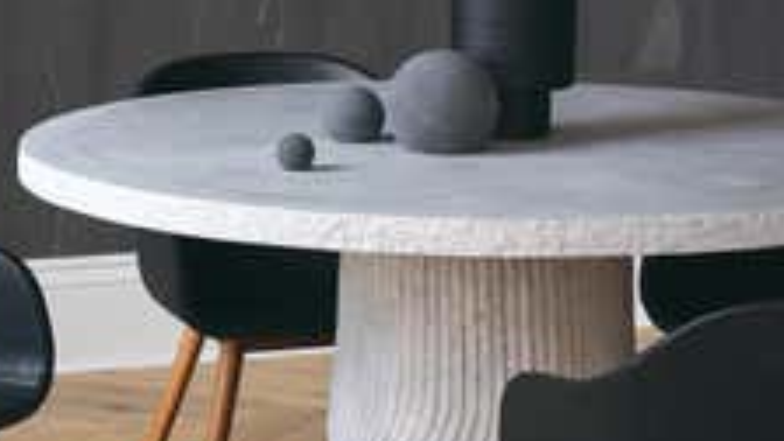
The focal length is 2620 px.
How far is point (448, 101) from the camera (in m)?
2.992
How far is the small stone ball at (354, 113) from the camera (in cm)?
309.2
